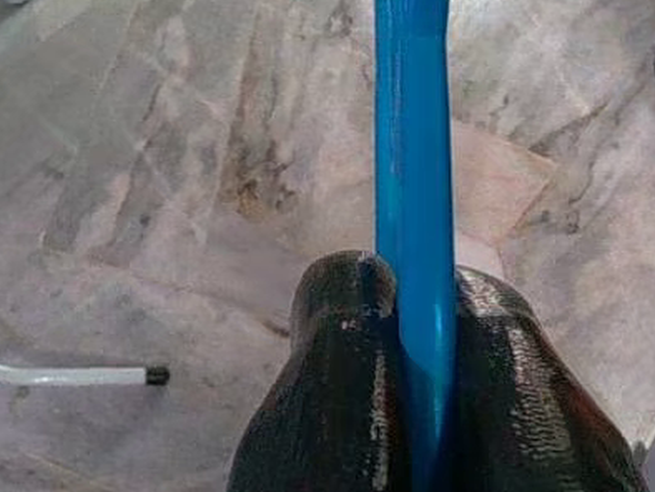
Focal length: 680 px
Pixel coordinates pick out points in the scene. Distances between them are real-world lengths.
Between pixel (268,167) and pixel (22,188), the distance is 1.5 feet.
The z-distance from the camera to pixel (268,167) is 3.8 feet.
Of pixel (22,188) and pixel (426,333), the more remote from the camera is pixel (22,188).
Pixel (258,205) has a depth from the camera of 3.7 feet.
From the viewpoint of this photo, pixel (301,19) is 4.6 feet away.
